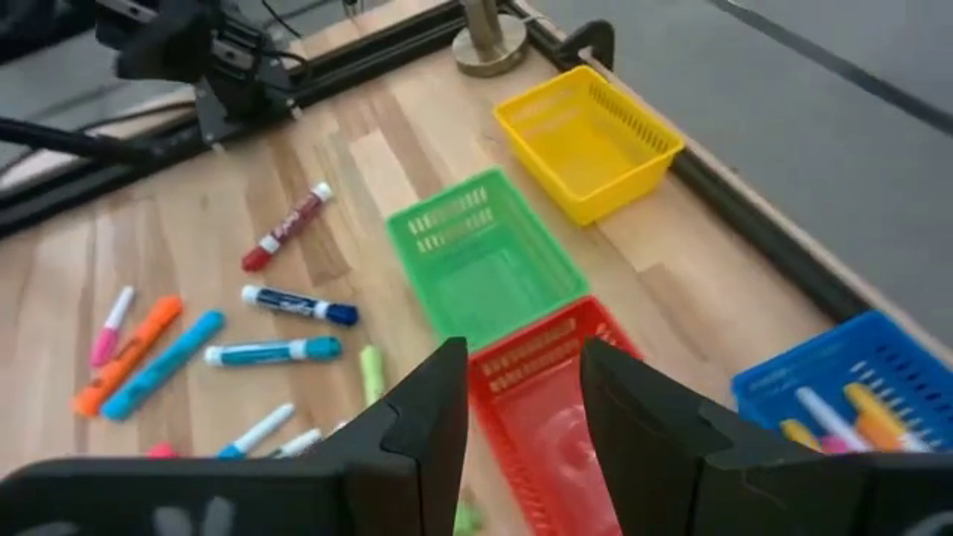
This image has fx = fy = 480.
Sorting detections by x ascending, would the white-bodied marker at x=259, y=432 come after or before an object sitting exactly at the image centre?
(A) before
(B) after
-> A
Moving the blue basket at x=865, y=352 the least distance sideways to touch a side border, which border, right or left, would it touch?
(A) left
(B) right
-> B
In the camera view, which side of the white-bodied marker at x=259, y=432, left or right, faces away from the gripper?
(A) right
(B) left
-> B
